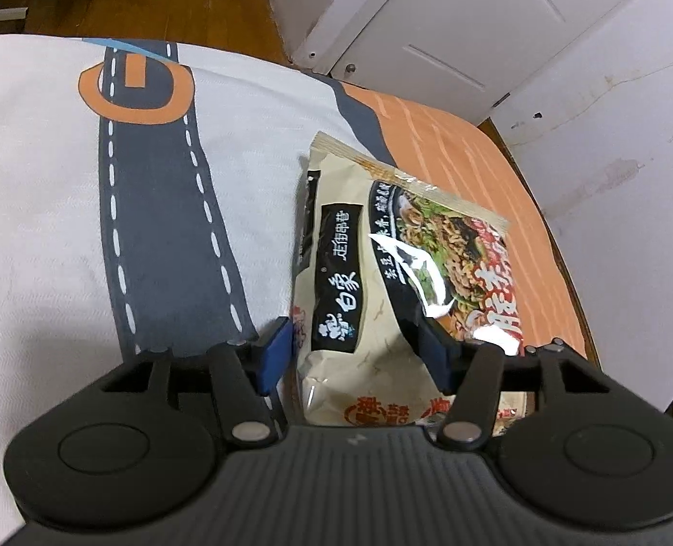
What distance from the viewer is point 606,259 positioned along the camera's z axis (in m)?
1.12

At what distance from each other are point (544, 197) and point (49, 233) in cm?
160.9

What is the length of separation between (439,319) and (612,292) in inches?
55.32

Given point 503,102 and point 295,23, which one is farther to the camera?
point 503,102

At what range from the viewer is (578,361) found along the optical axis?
0.08m

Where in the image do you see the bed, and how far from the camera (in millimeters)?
(60, 187), 131 millimeters

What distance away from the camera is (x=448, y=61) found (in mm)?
1094

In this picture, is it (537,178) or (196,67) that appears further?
(537,178)

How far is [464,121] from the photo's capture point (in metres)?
0.41

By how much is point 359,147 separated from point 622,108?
141.3 cm

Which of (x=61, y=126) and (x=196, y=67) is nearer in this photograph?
(x=61, y=126)

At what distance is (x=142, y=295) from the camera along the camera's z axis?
134 mm

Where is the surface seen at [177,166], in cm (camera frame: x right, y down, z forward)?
(-8.6, -5.5, 17.2)

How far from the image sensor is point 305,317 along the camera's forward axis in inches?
5.88

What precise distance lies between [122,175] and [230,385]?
133 millimetres

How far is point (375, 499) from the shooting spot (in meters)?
0.04

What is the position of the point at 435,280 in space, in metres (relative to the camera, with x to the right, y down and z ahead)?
(0.047, 0.004, 0.166)

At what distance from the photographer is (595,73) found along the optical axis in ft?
3.32
